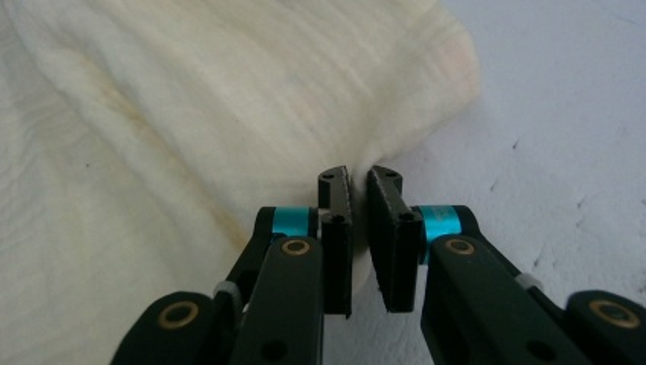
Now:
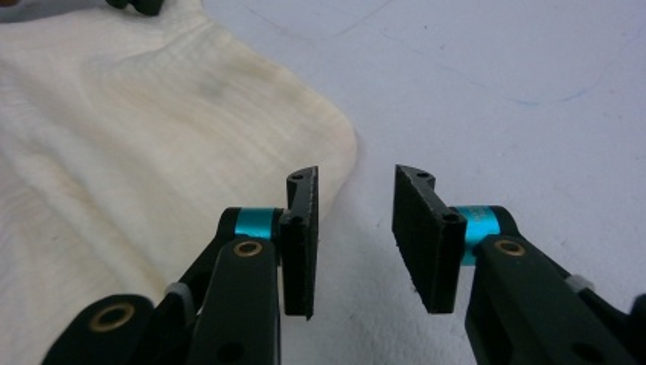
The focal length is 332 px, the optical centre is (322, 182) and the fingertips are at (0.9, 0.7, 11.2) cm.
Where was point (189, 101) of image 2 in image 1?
[252, 0]
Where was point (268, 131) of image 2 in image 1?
[354, 49]
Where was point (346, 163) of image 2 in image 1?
[444, 104]
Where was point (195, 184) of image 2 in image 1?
[262, 114]
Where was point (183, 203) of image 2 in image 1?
[248, 136]
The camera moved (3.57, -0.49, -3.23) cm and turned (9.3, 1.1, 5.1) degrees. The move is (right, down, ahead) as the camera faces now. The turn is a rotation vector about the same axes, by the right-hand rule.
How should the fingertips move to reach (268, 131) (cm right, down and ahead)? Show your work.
Same point in image 1: (354, 49)
Lens distortion: small
With the camera's turn undone = (354, 49) rotated by (-9.3, -1.1, -5.1) degrees = (337, 106)
Shift in x = 337 − 268 = 69 px
Pixels from centre = 337 − 322 = 15 px
Depth = (focal length × move right − pixels from centre × move ahead) / shift = (332 × 3.57 − 15 × (-3.23)) / 69 = (1185.24 − (-48.45)) / 69 = 1233.69 / 69 = 17.9 cm
Right of the camera = (x − centre x) × depth / focal length = (268 − 322) × 17.9 / 332 = -2.9 cm
Down from the camera = (y − centre y) × depth / focal length = (131 − 182) × 17.9 / 332 = -2.7 cm
Offset = (right, down, depth) − fingertips = (-2.9, -2.7, 17.9) − (0.9, 0.7, 11.2) = (-3.8, -3.4, 6.7) cm
Would closing now pinch that exact spot? no
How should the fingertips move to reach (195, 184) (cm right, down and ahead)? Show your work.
Same point in image 1: (262, 114)
Lens distortion: small
With the camera's turn undone = (262, 114) rotated by (-9.3, -1.1, -5.1) degrees = (253, 174)
Shift in x = 253 − 195 = 58 px
Pixels from centre = 253 − 322 = -69 px
Depth = (focal length × move right − pixels from centre × move ahead) / shift = (332 × 3.57 − (-69) × (-3.23)) / 58 = (1185.24 − 222.87) / 58 = 962.37 / 58 = 16.6 cm
Right of the camera = (x − centre x) × depth / focal length = (195 − 322) × 16.6 / 332 = -6.4 cm
Down from the camera = (y − centre y) × depth / focal length = (184 − 182) × 16.6 / 332 = 0.1 cm
Offset = (right, down, depth) − fingertips = (-6.4, 0.1, 16.6) − (0.9, 0.7, 11.2) = (-7.3, -0.6, 5.4) cm
Would closing now pinch that exact spot? no
